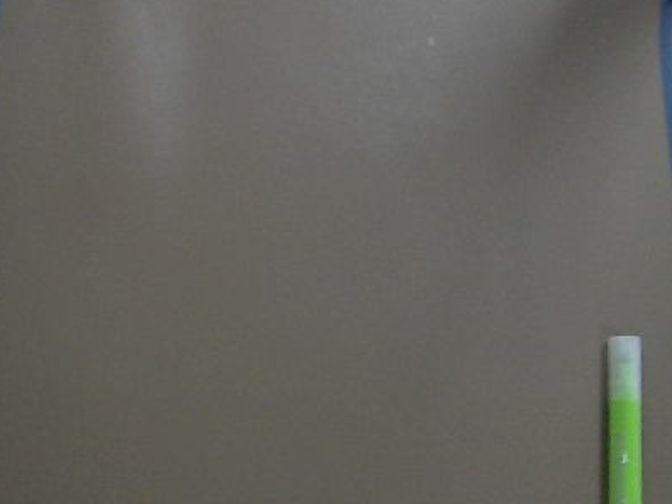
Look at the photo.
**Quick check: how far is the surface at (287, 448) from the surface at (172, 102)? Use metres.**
about 0.184 m

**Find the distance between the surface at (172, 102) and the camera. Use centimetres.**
about 40.4 cm

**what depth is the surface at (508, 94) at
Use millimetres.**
about 468 mm

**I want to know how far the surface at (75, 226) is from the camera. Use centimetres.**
about 37.1 cm

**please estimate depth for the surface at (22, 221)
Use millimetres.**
about 364 mm

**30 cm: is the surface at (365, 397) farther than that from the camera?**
yes

